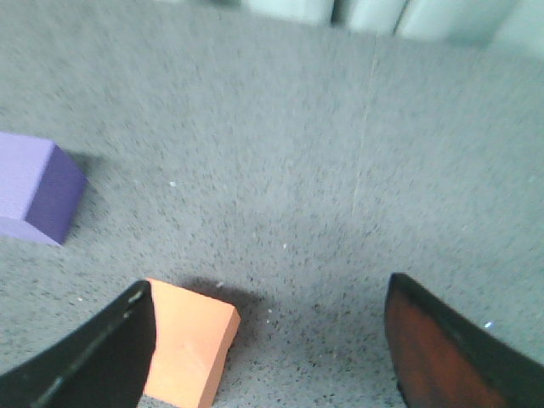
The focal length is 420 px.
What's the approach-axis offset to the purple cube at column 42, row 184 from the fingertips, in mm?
172
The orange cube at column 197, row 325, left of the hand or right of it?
left
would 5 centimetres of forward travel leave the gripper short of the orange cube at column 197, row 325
Yes
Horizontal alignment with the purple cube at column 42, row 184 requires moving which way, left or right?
left
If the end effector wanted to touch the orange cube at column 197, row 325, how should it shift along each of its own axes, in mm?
46 left / 90 down / 109 forward
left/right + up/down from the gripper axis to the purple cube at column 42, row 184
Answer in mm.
158 left / 24 down
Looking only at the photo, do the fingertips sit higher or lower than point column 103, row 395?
Higher
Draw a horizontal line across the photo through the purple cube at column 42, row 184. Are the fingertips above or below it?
Below
